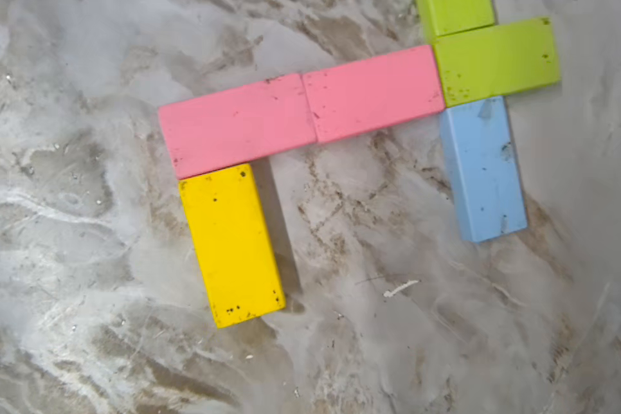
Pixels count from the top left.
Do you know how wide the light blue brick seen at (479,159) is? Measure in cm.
Somewhere near 3 centimeters.
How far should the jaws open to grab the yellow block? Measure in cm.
3 centimeters
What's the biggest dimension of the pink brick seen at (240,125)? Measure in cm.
I'd put the pink brick seen at (240,125) at 6 centimeters.
